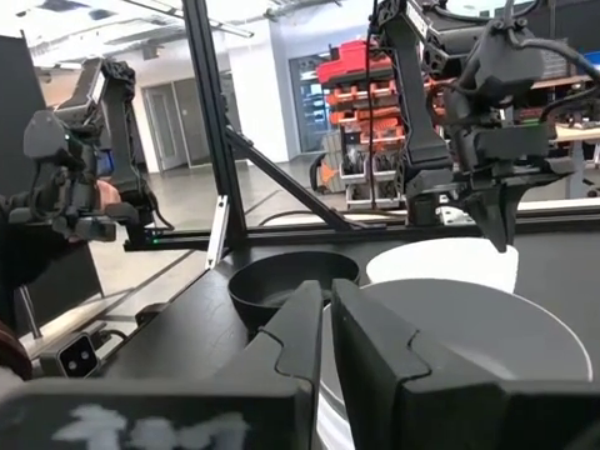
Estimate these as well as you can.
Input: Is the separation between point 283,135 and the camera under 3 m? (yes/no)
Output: no
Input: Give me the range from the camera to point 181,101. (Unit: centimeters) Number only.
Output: 464.3
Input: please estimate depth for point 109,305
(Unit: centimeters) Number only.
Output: 268.8
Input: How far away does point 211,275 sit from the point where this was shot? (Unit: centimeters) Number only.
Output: 67.8
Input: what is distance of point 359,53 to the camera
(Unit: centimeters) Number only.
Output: 239.4
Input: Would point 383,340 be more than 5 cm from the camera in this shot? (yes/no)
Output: yes
